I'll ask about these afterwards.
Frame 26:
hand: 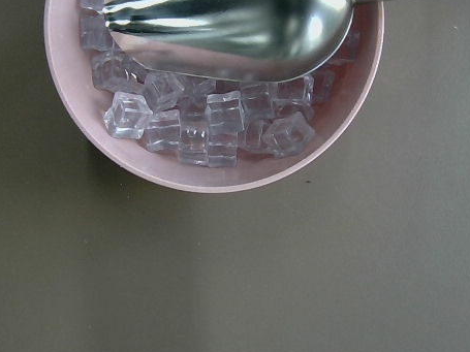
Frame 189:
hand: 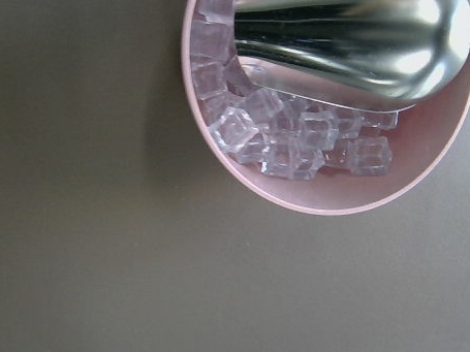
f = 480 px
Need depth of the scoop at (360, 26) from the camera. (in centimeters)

30.2

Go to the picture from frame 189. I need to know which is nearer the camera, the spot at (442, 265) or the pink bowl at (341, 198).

pink bowl at (341, 198)

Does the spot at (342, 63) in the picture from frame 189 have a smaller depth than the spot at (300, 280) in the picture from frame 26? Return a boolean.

True

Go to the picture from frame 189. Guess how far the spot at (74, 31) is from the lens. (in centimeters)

33.8

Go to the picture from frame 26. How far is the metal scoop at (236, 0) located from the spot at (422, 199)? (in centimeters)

21.2

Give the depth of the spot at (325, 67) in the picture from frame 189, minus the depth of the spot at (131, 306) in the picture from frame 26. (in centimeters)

-7.1

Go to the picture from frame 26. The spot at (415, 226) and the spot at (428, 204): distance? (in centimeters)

1.9

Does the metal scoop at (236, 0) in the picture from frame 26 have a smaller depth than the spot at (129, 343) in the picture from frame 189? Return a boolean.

True

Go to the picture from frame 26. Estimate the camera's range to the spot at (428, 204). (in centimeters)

37.0

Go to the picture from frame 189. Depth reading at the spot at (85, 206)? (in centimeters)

35.4

